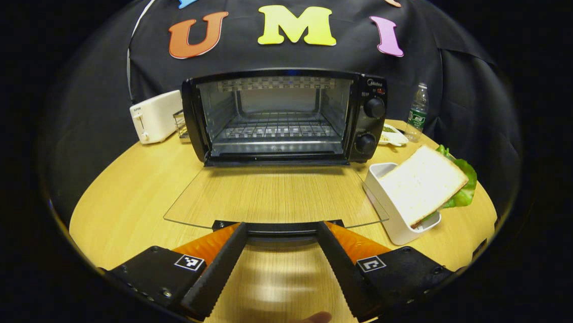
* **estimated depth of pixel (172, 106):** 41cm
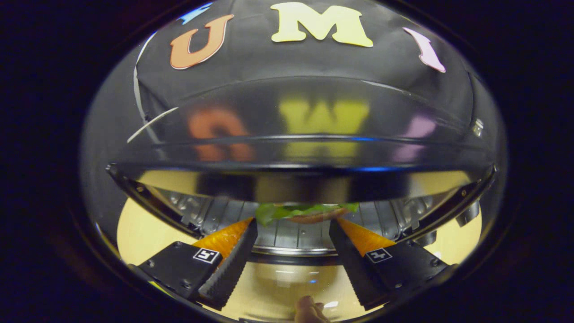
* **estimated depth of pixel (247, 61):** 31cm
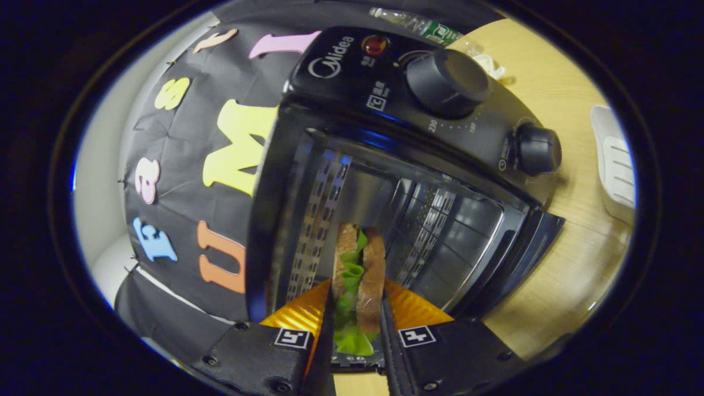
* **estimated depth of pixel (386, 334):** 7cm
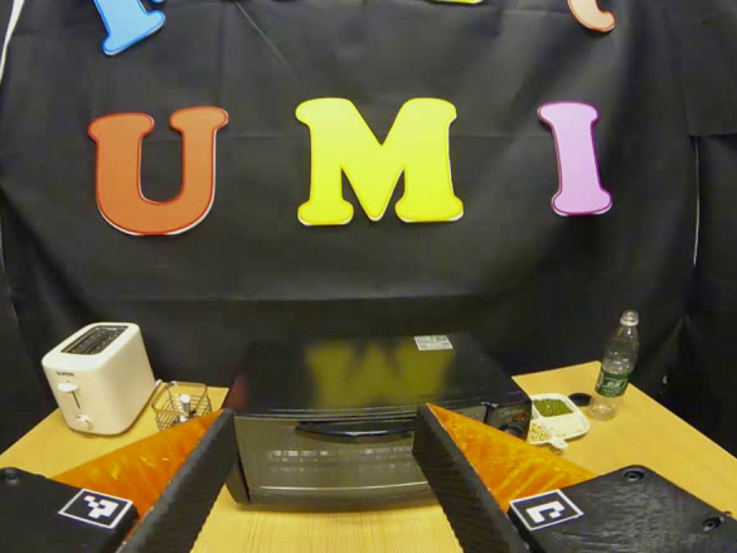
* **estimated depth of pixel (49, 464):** 37cm
